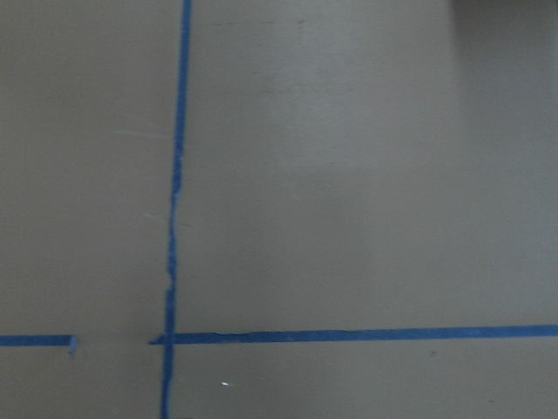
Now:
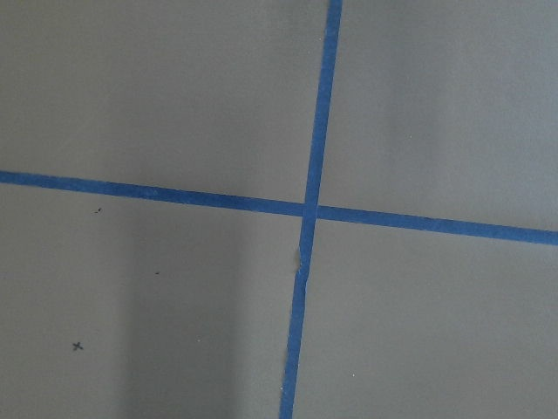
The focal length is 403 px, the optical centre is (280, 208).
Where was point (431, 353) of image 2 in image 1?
out of view
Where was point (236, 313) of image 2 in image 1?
out of view
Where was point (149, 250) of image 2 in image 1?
[481, 382]
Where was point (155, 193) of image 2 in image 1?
[477, 332]
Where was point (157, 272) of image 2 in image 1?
[491, 401]
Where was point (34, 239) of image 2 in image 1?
[382, 387]
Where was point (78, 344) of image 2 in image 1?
out of view
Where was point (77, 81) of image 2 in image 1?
[396, 250]
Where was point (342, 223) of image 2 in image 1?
out of view
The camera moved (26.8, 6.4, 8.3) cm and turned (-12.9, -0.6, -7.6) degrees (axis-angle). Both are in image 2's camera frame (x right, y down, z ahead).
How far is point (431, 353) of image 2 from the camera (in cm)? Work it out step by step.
Same point in image 1: out of view, so can't triangulate
Depth ≈ 30.4 cm
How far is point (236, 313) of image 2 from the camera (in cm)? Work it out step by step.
Same point in image 1: out of view, so can't triangulate
Depth ≈ 30.7 cm
